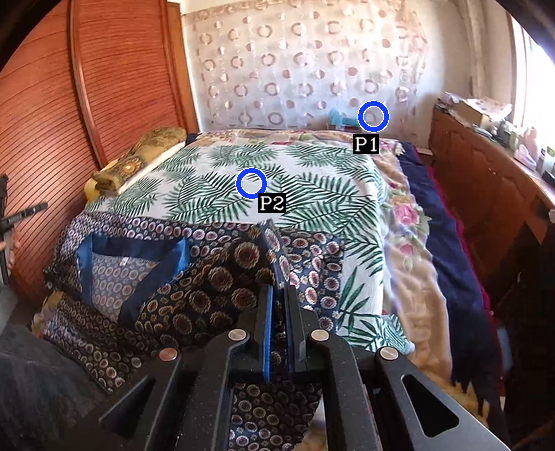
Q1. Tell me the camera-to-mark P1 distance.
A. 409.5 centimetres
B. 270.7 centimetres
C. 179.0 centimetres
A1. C

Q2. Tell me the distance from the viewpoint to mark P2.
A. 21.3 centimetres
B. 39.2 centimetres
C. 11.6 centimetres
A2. B

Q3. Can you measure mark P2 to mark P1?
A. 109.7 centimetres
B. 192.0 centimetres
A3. B

